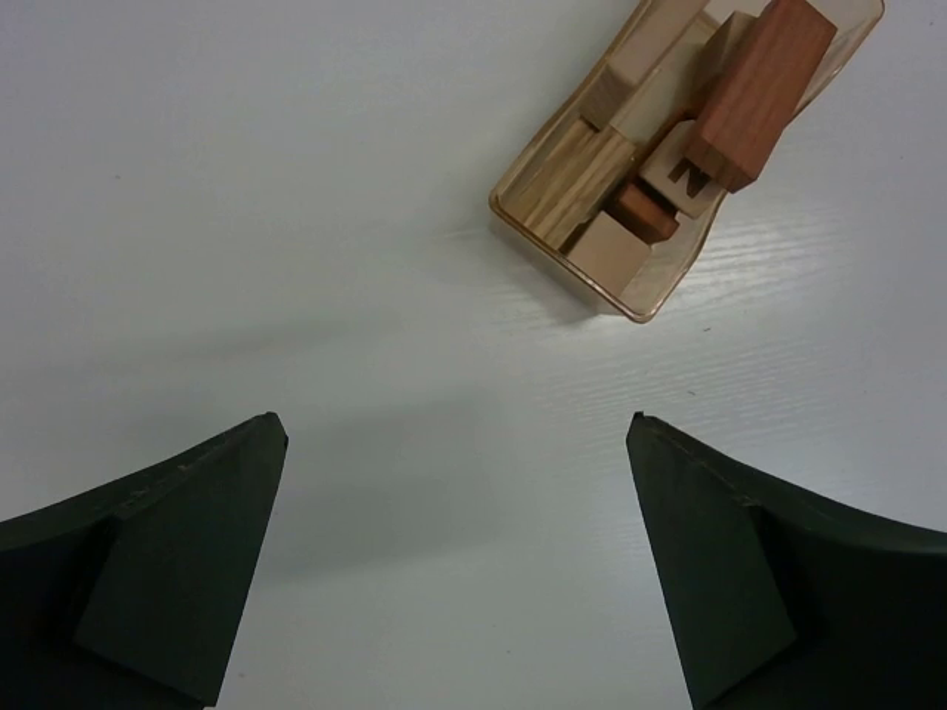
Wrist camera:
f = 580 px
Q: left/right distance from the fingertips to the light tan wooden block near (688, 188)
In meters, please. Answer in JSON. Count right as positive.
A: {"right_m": 0.097}
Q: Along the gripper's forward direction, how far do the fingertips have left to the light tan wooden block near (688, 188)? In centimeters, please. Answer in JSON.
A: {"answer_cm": 12.9}
